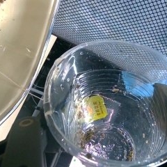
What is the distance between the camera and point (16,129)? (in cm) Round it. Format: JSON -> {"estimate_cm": 7}
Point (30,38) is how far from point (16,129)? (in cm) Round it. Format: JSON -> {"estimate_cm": 7}
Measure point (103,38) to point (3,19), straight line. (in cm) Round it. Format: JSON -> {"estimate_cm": 13}
